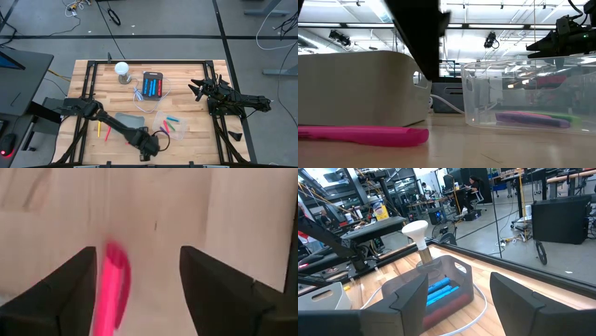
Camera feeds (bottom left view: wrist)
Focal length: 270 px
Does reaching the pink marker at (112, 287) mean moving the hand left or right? Left, judging by the image.
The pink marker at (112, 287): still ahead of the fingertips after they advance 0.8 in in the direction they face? yes
